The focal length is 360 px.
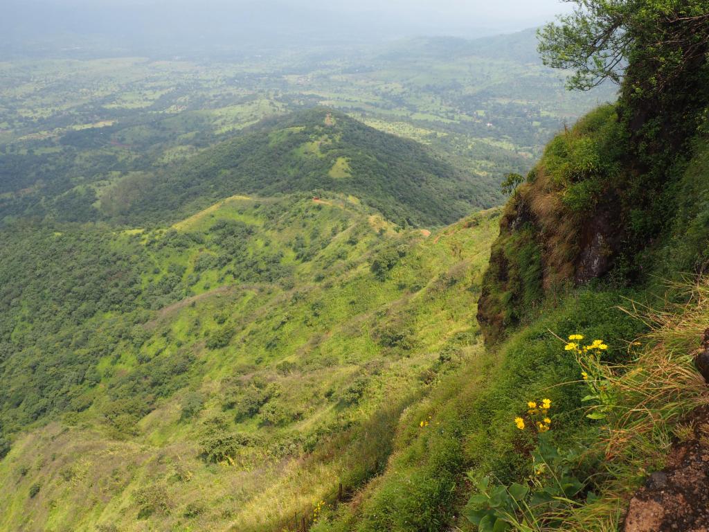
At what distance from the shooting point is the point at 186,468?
24.3m

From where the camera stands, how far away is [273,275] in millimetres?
78250

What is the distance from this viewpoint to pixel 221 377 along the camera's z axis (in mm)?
50219

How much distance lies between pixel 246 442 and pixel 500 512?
84.5 ft

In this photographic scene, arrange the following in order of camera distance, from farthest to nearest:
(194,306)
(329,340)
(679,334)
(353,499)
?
1. (194,306)
2. (329,340)
3. (353,499)
4. (679,334)

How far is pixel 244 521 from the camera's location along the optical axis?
12.1 metres

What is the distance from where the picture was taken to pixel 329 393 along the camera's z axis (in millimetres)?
28469

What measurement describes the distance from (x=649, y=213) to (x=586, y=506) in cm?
860

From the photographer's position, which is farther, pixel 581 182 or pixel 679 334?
pixel 581 182

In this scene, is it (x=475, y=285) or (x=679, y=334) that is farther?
(x=475, y=285)

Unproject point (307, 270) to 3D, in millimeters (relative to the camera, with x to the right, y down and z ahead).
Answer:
(-9344, 900, 72125)

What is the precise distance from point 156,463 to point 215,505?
13.8 meters

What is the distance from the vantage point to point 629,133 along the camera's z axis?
10.3 m

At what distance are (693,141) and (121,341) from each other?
87000 mm

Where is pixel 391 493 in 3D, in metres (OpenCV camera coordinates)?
(0.77, 4.72, 7.49)

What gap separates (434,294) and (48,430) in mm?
55215

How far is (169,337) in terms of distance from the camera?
69.0 m

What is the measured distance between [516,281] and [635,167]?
5.61 meters

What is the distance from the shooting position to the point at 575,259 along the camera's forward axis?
10.8 meters

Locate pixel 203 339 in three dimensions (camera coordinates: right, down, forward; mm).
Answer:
(-26899, 13048, 64438)

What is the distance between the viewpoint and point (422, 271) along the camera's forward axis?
44.9m

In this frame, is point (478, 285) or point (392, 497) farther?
point (478, 285)

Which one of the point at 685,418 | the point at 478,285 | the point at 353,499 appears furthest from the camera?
the point at 478,285
